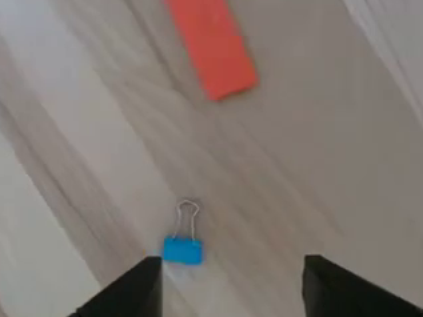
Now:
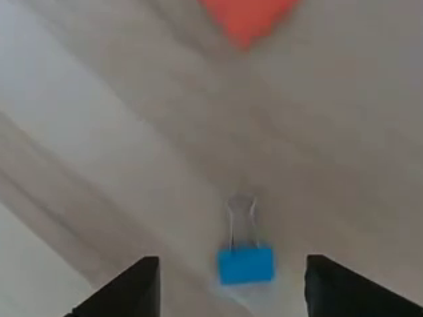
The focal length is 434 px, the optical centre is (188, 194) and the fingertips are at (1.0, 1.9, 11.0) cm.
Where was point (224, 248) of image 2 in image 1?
[170, 236]
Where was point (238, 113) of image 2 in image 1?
[202, 146]
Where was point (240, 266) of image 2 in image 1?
[178, 250]
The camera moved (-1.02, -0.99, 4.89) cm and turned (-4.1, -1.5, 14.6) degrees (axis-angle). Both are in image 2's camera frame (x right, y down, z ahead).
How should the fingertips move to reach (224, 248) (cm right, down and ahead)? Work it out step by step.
In image 1: (170, 236)
Lens distortion: small
With the camera's turn undone = (170, 236) rotated by (4.1, 1.5, -14.6) degrees = (188, 207)
Parallax in y = 207 - 248 = -41 px
Pixels from centre = 207 - 194 = 13 px
Depth = (focal length * move down - pixels from centre * move ahead) / parallax = (434 * (-0.99) - 13 * 4.89) / (-41) = (-429.66 - 63.57) / (-41) = -493.23 / (-41) = 12.0 cm
Right of the camera = (x - centre x) * depth / focal length = (224 - 188) * 12.0 / 434 = 1.0 cm
Down from the camera = (y - centre y) * depth / focal length = (248 - 194) * 12.0 / 434 = 1.5 cm
Offset = (right, down, depth) - fingertips = (1.0, 1.5, 12.0) - (1.0, 1.9, 11.0) = (0.0, -0.4, 1.0) cm
Between the fingers? maybe
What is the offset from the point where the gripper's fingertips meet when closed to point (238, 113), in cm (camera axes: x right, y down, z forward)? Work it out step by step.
In image 1: (202, 146)
Lens distortion: small
With the camera's turn undone = (202, 146) rotated by (4.1, 1.5, -14.6) degrees = (197, 111)
Parallax in x = 197 - 238 = -41 px
Pixels from centre = 197 - 188 = 9 px
Depth = (focal length * move right - pixels from centre * move ahead) / parallax = (434 * (-1.02) - 9 * 4.89) / (-41) = (-442.68 - 44.01) / (-41) = -486.69 / (-41) = 11.9 cm
Right of the camera = (x - centre x) * depth / focal length = (238 - 188) * 11.9 / 434 = 1.4 cm
Down from the camera = (y - centre y) * depth / focal length = (113 - 194) * 11.9 / 434 = -2.2 cm
Offset = (right, down, depth) - fingertips = (1.4, -2.2, 11.9) - (1.0, 1.9, 11.0) = (0.4, -4.1, 0.9) cm
Between the fingers? no
